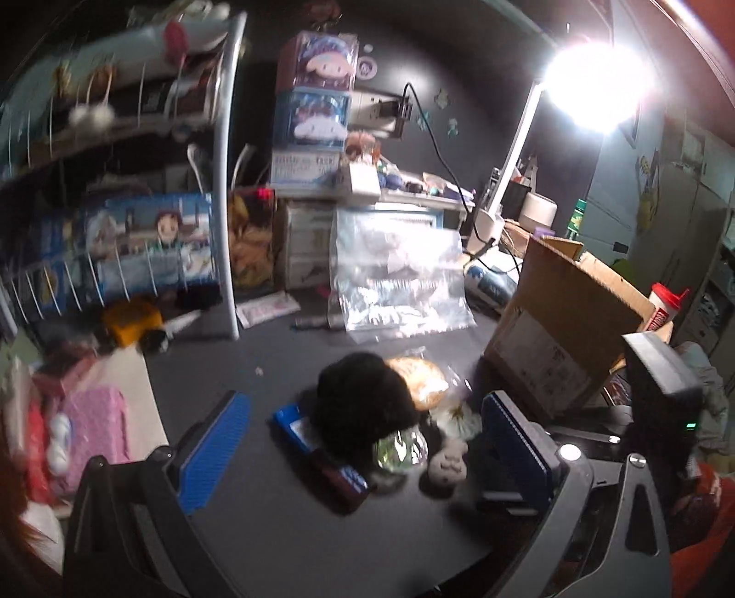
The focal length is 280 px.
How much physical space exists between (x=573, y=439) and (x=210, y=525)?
11.47 inches

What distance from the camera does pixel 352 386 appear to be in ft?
0.740

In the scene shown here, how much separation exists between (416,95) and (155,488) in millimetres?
653

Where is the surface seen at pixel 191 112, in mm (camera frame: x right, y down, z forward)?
(-157, -178, 169)

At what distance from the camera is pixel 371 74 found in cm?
39.7

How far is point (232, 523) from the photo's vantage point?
0.503 ft

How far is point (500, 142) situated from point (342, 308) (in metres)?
0.623

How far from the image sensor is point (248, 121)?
368 mm

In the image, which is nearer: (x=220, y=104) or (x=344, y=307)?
(x=220, y=104)

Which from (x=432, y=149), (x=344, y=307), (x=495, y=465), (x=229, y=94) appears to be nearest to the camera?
(x=229, y=94)

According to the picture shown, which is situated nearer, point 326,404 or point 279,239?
point 326,404

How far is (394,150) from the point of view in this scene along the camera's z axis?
51.8 cm

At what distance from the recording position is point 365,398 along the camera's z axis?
0.701ft

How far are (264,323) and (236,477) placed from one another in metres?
0.204

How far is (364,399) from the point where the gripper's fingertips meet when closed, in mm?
90

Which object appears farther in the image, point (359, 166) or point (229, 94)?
point (359, 166)

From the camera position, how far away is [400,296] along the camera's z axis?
0.390 m

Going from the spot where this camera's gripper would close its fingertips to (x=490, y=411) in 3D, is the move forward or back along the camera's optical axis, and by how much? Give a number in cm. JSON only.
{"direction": "back", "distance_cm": 3.5}

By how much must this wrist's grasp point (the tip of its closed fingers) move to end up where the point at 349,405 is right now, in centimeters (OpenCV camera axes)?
(-1.3, 4.0, 8.4)

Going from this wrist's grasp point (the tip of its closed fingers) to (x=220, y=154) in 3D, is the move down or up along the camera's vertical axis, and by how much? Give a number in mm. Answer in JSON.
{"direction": "up", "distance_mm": 171}

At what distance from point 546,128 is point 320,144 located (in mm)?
660

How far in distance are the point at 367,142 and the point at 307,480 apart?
44.9cm

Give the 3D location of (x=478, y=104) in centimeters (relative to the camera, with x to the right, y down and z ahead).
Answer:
(26.9, -49.4, 50.1)

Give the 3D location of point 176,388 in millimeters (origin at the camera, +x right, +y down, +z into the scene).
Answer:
(-202, 83, 240)

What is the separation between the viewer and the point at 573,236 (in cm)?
47.6

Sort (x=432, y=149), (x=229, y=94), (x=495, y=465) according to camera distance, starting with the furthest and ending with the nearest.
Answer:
(x=432, y=149) → (x=495, y=465) → (x=229, y=94)

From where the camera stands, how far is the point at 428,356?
0.353 m
